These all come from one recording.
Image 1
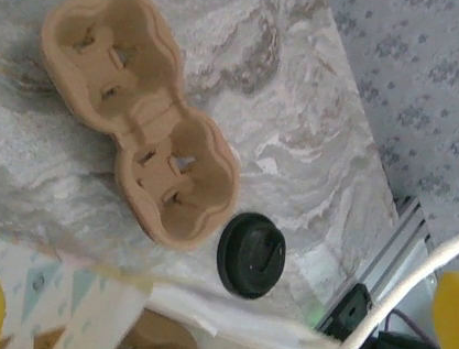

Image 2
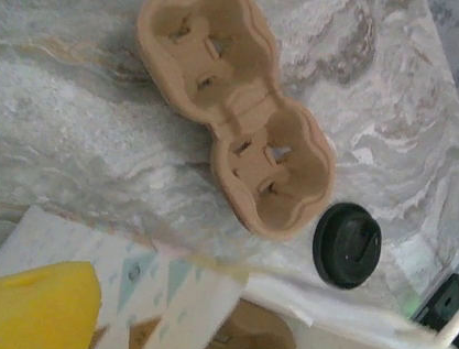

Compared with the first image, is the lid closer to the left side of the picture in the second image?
no

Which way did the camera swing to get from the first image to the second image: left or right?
left

